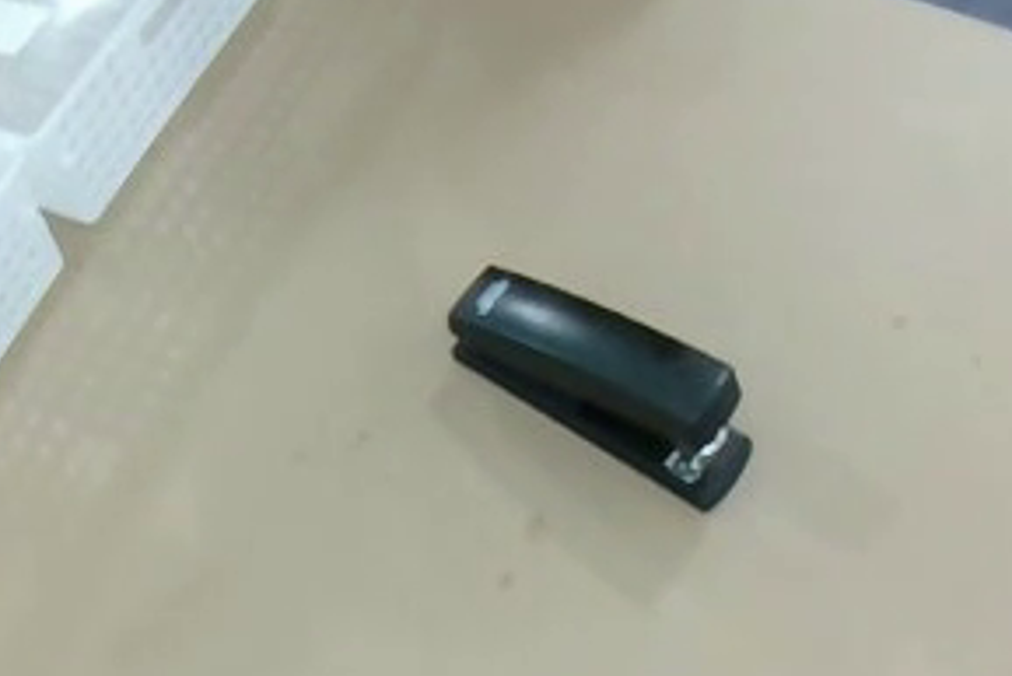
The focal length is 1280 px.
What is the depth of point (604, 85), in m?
0.54
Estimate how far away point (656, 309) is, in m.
0.49
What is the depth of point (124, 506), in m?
0.50
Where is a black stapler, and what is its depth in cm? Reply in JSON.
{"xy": [625, 387], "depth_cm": 42.1}
